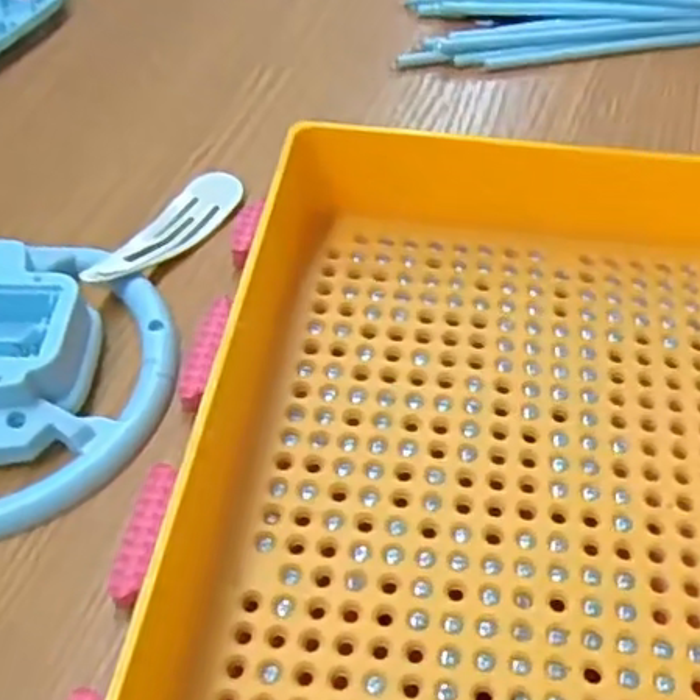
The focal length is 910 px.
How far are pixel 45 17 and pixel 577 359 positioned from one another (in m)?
0.255

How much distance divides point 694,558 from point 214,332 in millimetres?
137

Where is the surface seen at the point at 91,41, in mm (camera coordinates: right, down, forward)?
(-100, -119, 366)

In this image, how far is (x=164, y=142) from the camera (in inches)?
12.88

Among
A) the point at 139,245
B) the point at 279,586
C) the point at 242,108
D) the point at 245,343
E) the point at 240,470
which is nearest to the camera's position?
the point at 279,586

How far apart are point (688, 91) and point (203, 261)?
19.3 cm

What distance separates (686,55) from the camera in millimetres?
355

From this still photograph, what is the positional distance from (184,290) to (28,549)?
8.9cm

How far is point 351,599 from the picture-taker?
186mm

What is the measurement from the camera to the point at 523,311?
239mm

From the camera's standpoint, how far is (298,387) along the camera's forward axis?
0.224 metres

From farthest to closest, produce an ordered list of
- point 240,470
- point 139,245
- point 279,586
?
point 139,245
point 240,470
point 279,586

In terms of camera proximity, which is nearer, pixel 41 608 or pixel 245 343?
pixel 41 608

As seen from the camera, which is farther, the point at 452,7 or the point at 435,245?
the point at 452,7

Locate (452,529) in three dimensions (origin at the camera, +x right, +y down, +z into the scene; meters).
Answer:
(0.023, 0.039, 0.196)

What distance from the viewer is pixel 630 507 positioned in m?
0.197

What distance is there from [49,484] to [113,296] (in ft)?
0.219

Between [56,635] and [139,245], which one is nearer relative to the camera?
[56,635]

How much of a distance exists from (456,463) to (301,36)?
0.227 metres

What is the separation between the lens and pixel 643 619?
18.0cm

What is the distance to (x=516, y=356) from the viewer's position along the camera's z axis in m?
0.228

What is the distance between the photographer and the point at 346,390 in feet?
0.731

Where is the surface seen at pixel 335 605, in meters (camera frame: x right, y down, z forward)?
(-0.003, 0.053, 0.185)
